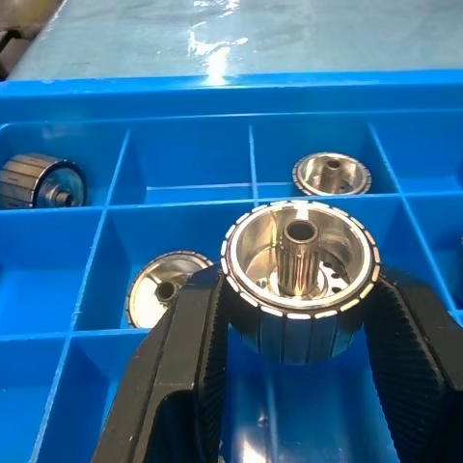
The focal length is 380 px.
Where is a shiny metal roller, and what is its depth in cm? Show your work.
Location: (301, 260)
Edges: (266, 355), (320, 203)
Size in pixels = sqrt((320 - 266)**2 + (355 - 203)**2) = 161 px
Real size ~ 3.9 cm
Distance from the camera = focal length * real size / size in pixels = 380 * 3.9 / 161 = 9.2 cm
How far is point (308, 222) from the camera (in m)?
0.087
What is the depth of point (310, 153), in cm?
17.5
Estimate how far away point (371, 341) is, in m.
0.087
